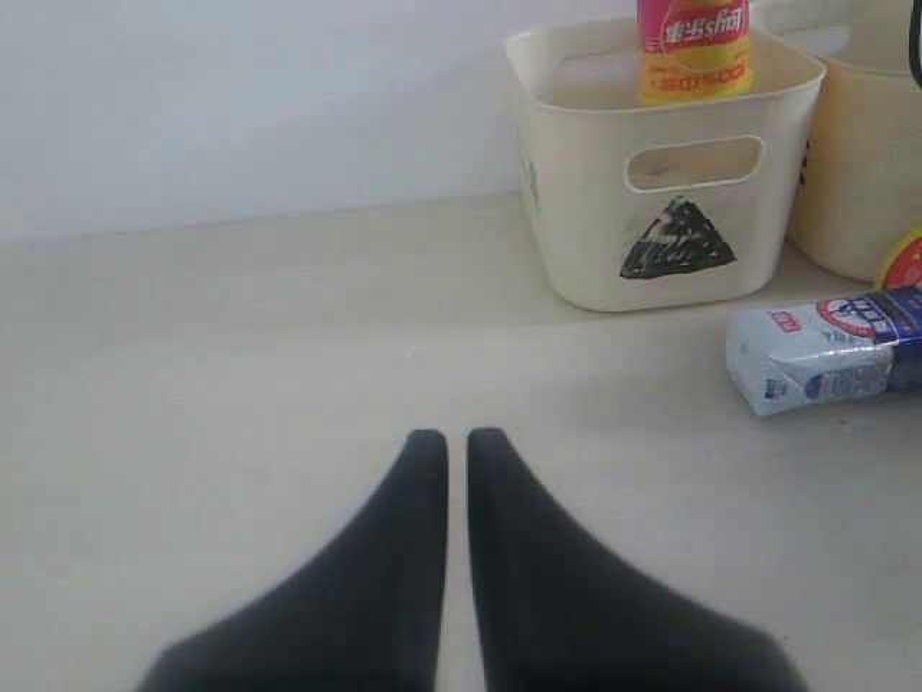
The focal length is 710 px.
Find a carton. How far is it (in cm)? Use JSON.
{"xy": [827, 346], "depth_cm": 35.2}
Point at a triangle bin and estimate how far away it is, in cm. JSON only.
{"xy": [677, 189], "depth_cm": 42.1}
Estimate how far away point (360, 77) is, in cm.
63.2
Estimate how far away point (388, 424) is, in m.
0.416
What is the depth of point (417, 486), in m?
0.092
